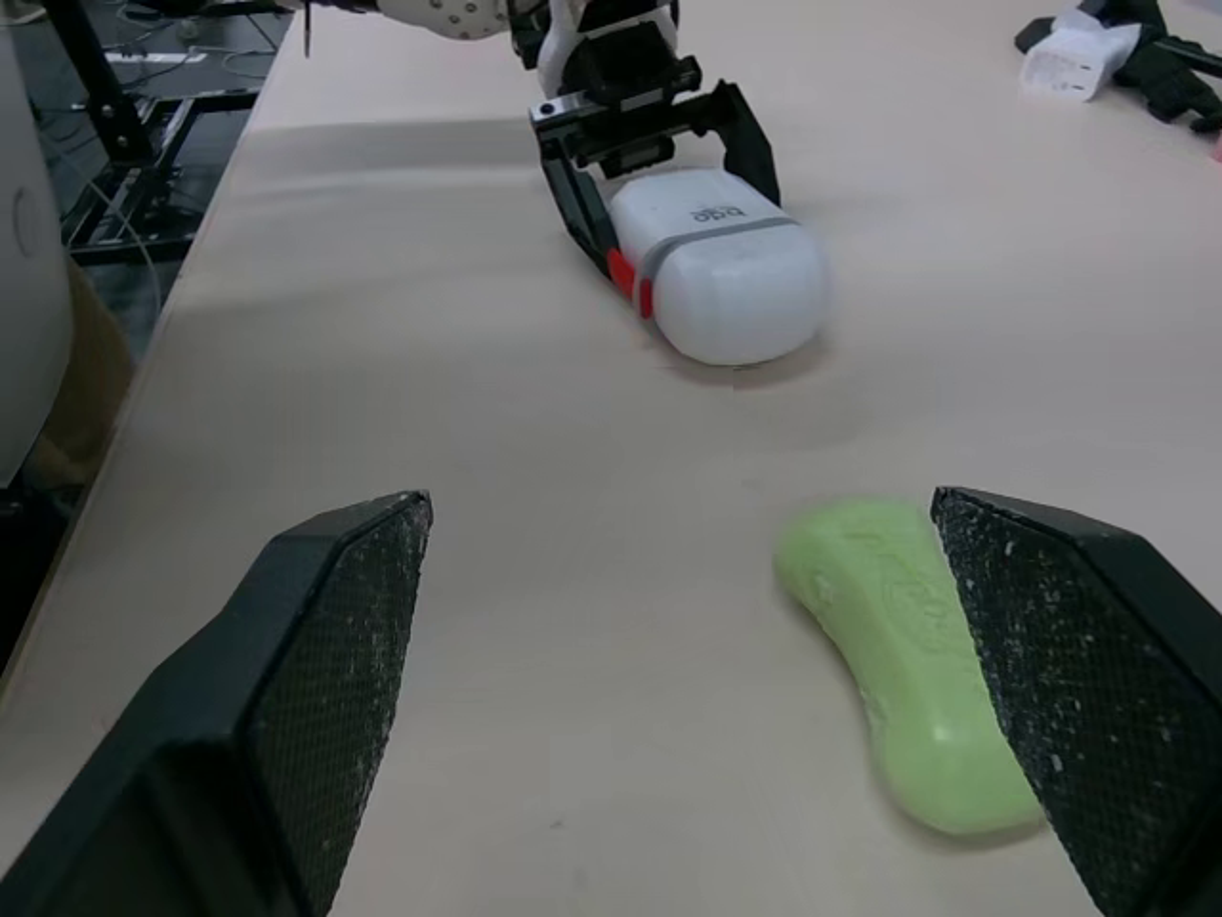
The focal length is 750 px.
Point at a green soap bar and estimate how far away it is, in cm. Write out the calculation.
Location: (860, 562)
Edge pixels: (838, 505), (966, 834)
Apparent size = sqrt((966 - 838)^2 + (834 - 505)^2) = 353 px
Real size ≈ 8.2 cm
Distance from the camera = focal length * real size / apparent size = 750 * 8.2 / 353 = 17.4 cm
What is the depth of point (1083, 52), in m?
0.458
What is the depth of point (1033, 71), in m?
0.482
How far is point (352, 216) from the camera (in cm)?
36.2
